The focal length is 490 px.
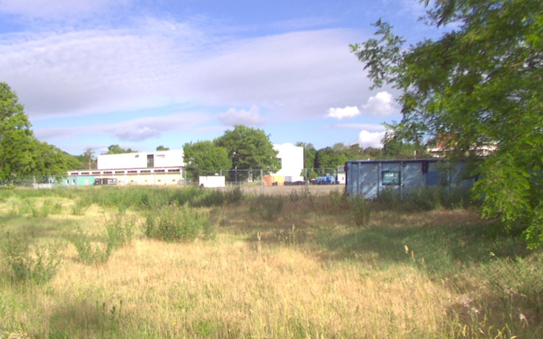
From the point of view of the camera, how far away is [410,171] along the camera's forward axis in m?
17.5

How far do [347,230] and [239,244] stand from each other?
3.31 meters

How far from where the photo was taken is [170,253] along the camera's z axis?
9441 mm

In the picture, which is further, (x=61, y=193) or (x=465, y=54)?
(x=61, y=193)

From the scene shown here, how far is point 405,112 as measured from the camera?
10673 millimetres

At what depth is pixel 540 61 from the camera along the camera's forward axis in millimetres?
7694

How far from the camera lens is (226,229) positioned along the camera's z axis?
14.0 m

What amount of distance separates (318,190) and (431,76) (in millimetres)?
9729

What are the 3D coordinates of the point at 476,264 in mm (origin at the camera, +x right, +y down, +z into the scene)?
(2813, 1276, 7131)

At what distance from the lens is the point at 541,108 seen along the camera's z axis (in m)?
7.38

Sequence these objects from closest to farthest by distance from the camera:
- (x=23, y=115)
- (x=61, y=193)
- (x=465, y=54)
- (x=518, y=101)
(x=518, y=101), (x=465, y=54), (x=61, y=193), (x=23, y=115)

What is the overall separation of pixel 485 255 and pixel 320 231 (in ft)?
16.8

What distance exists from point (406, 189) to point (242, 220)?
19.0 feet

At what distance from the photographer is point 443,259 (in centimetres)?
733

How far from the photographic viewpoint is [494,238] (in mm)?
8380

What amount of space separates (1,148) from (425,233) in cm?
4590

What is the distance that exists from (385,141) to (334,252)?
2287 mm

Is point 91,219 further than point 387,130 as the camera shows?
Yes

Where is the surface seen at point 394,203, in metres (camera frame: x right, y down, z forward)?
(3.98, 1.08, 16.65)

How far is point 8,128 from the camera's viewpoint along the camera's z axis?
1836 inches

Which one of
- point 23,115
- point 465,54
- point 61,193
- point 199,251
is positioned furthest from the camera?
point 23,115

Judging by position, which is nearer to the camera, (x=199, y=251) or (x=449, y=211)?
(x=199, y=251)

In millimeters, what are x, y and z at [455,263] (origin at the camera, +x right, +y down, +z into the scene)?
(2480, 1247, 7002)
